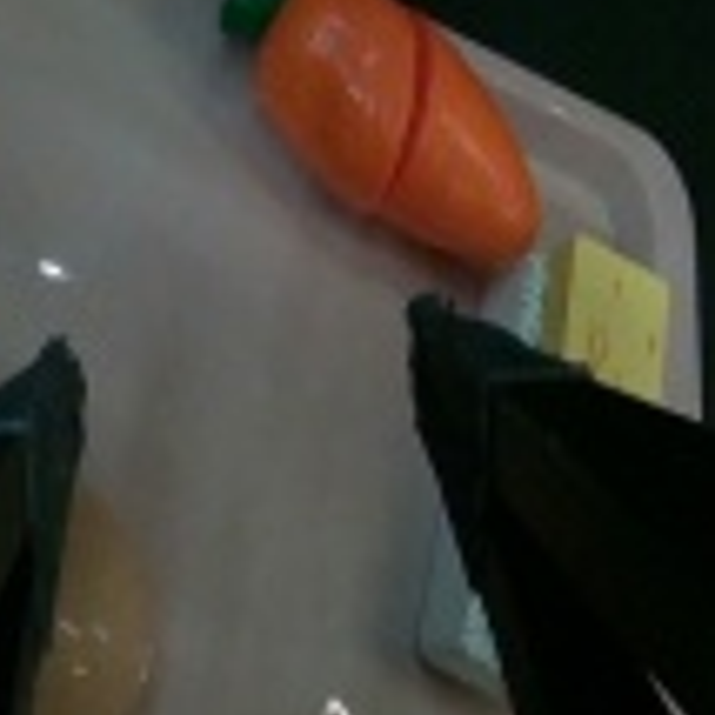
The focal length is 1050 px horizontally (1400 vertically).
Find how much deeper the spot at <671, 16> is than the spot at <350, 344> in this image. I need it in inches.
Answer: 2.5 in
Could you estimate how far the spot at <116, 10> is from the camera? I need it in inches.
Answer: 9.5 in
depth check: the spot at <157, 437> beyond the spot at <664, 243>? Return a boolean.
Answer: false
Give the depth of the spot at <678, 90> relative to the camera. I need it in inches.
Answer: 12.2 in
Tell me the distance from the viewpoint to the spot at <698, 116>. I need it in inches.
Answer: 12.3 in
